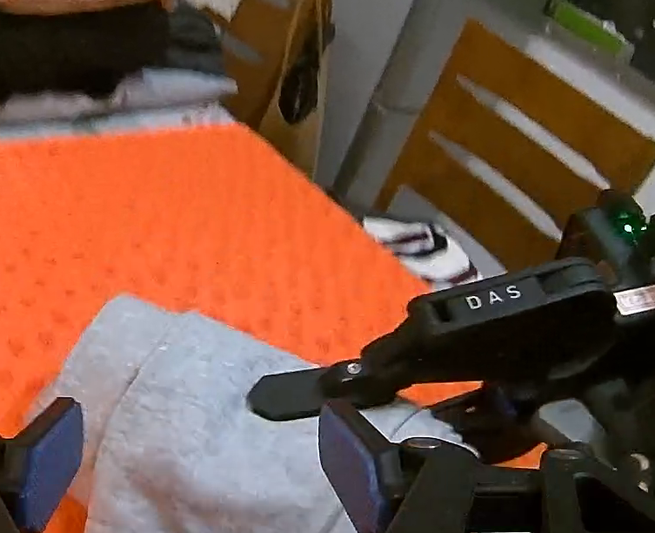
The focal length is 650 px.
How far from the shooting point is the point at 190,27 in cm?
60.1

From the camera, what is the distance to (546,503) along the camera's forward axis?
8.3cm

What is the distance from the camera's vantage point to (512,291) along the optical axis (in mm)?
240

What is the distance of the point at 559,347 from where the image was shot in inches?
10.00

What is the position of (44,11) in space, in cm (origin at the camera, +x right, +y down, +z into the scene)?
(-20.9, -19.6, 43.5)

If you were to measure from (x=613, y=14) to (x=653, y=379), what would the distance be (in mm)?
1645

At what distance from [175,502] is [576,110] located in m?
0.982

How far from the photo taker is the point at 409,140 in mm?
1173

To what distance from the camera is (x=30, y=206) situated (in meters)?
0.396

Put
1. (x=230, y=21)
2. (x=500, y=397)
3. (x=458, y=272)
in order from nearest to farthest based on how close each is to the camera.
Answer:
(x=500, y=397) < (x=458, y=272) < (x=230, y=21)

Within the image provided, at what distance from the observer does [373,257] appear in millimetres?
520

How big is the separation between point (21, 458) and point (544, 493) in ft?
0.267

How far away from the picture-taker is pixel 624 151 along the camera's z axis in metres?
0.953

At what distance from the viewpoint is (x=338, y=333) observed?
1.405 ft

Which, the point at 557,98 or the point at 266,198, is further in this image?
the point at 557,98

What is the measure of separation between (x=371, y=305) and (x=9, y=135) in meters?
0.305

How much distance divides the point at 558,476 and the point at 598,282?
0.172m

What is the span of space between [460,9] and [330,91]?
13.28 inches

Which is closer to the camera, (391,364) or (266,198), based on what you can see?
(391,364)

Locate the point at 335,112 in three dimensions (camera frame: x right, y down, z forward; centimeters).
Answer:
(2.2, -33.2, 139.3)

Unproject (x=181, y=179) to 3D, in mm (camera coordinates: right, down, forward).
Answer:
(-113, -68, 497)

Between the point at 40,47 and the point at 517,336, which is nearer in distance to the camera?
the point at 517,336

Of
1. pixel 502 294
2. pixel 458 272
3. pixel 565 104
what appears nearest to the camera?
pixel 502 294
